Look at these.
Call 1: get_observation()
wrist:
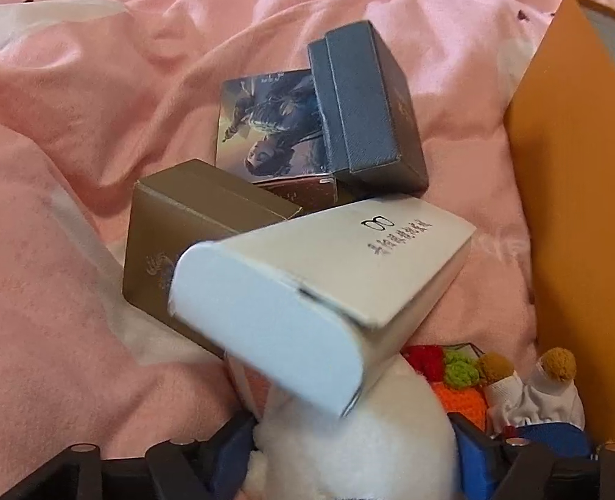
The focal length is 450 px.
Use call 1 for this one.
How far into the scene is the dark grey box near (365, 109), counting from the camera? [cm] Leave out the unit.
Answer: 22
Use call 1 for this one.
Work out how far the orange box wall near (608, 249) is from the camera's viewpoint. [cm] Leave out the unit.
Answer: 18
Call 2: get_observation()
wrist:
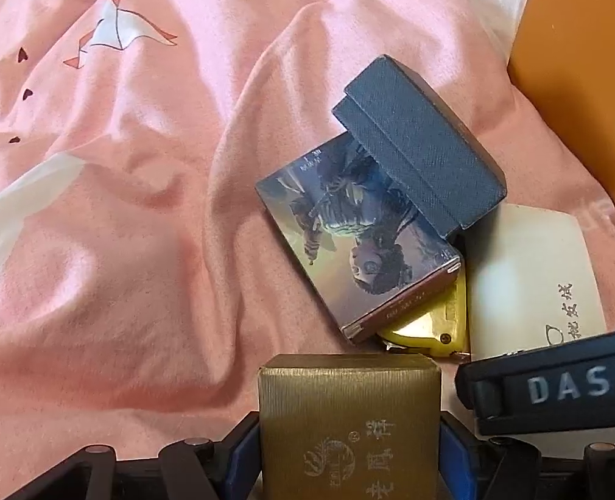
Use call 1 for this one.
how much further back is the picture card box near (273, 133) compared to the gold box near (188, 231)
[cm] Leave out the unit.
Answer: 8
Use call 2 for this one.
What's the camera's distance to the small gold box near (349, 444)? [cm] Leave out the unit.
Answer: 12
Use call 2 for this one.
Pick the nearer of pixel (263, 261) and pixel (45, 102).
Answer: pixel (263, 261)
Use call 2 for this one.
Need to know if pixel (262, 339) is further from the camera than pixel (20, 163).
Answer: no
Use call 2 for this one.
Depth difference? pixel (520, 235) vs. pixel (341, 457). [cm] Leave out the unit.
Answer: 8
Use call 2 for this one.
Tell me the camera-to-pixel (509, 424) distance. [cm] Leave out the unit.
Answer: 10
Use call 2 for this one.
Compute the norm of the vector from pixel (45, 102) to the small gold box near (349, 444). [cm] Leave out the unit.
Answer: 32
